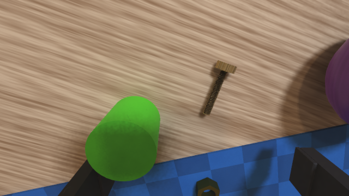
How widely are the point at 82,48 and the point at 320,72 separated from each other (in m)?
0.151

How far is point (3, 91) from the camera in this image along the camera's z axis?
0.110 metres

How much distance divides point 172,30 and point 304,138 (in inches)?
4.74

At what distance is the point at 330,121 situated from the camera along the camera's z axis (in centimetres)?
12.4

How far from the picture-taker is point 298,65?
112mm

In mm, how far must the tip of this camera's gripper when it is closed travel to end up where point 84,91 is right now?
87

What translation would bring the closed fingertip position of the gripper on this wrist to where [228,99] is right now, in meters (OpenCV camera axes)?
(0.021, -0.040, 0.011)

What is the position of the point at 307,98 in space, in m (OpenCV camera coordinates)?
(0.091, 0.000, 0.119)

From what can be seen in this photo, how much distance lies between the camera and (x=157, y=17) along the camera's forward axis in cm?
10.0

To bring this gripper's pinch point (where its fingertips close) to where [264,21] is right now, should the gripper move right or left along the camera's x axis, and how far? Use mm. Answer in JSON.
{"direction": "right", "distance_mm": 38}

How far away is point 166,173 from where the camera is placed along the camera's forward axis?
13.1 centimetres

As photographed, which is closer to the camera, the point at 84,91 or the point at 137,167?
the point at 137,167

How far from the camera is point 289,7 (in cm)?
10.1

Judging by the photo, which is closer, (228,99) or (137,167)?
(137,167)

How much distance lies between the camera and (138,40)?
0.104m

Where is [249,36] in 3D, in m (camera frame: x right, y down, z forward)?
(0.045, -0.037, 0.105)

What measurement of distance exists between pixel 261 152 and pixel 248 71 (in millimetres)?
62

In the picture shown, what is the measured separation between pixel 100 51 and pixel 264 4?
0.100 m

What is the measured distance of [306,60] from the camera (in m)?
0.111

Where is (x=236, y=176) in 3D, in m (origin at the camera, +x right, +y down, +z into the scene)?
(0.048, 0.061, 0.134)

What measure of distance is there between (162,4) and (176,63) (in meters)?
0.034

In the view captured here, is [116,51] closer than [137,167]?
No

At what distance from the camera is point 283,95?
0.117 m

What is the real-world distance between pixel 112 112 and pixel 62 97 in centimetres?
4.6
